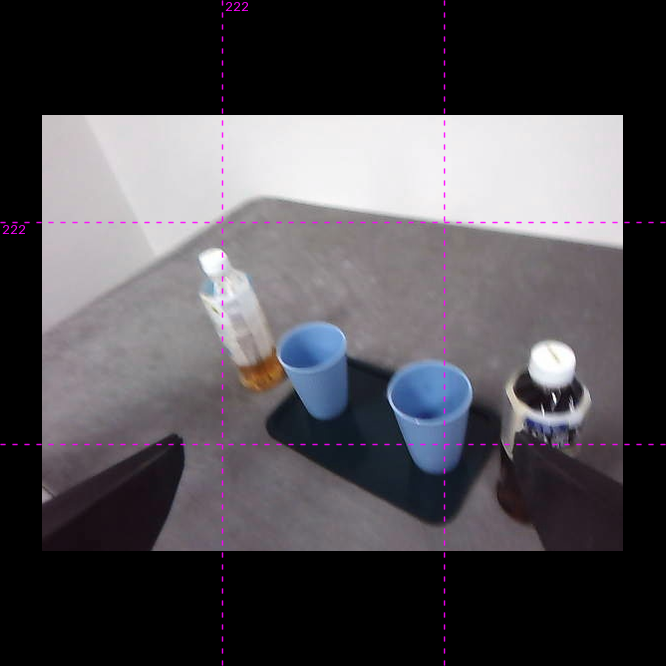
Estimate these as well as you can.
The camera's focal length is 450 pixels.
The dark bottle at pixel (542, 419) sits 0.335 m from the camera.
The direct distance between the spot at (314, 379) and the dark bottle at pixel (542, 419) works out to 0.254 m.
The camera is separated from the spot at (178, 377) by 0.699 m.
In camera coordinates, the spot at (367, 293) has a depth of 0.773 m.
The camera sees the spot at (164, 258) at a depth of 1.003 m.
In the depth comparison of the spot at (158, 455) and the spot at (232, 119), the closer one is the spot at (158, 455).
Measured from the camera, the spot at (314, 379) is 0.516 m away.
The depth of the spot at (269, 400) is 0.627 m.
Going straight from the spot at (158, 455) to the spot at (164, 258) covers 0.970 m.
